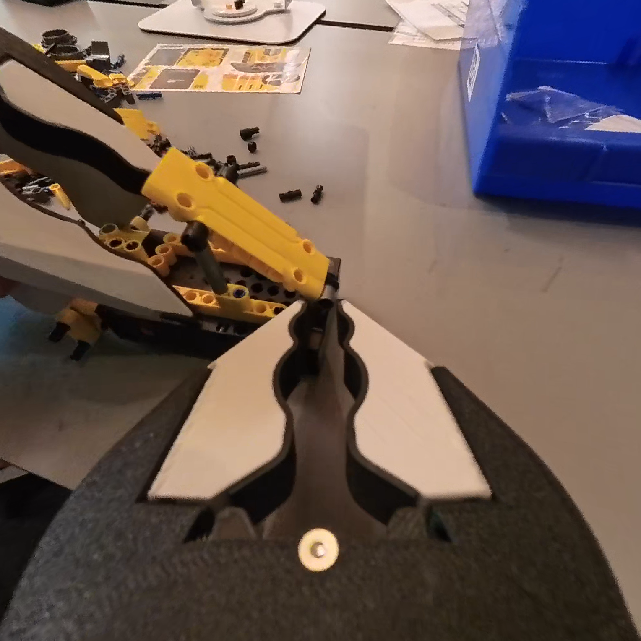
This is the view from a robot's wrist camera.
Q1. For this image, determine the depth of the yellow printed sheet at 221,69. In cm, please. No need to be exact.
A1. Depth: 39 centimeters.

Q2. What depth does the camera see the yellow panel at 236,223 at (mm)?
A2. Depth: 128 millimeters.

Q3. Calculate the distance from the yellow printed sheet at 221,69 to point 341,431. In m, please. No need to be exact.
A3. About 0.43 meters.

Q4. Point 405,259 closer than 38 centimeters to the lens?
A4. Yes.

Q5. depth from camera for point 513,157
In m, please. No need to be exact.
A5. It's 0.21 meters away.

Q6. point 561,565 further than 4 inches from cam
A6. No.

